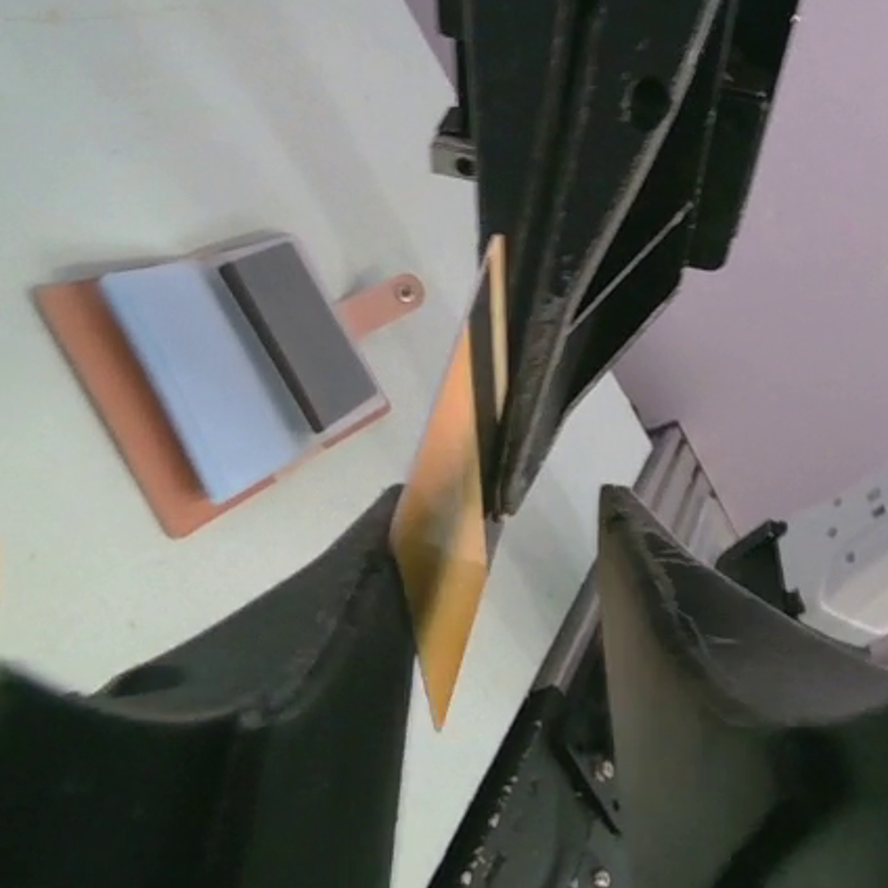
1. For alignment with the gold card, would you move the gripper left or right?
left
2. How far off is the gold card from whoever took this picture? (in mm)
141
